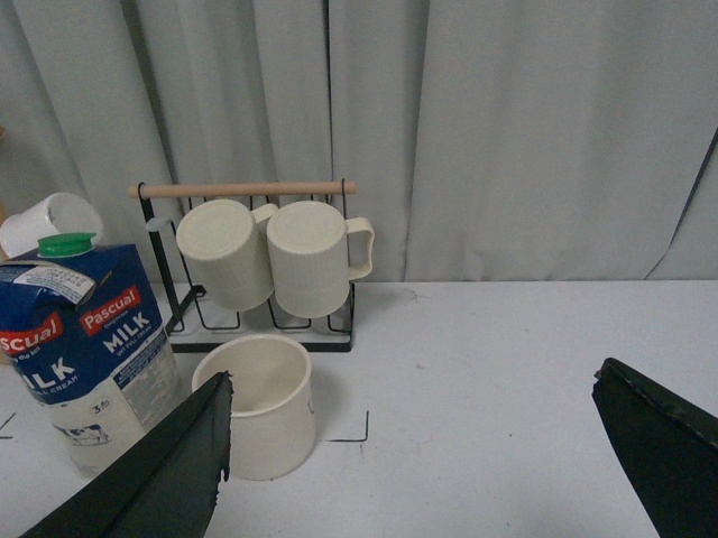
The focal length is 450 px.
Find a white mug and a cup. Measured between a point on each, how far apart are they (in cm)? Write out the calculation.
White mug: pixel (222, 246), depth: about 41.5 cm
Cup: pixel (273, 426), depth: about 33.4 cm
Gap across the image: about 15.4 cm
Depth gap = 41.5 - 33.4 = 8.1 cm
Total distance = sqrt(gap across the image^2 + depth gap^2) = sqrt(15.4^2 + 8.1^2) = 17.4 cm
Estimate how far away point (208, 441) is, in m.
0.086
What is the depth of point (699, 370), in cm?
46.8
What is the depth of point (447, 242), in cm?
58.5
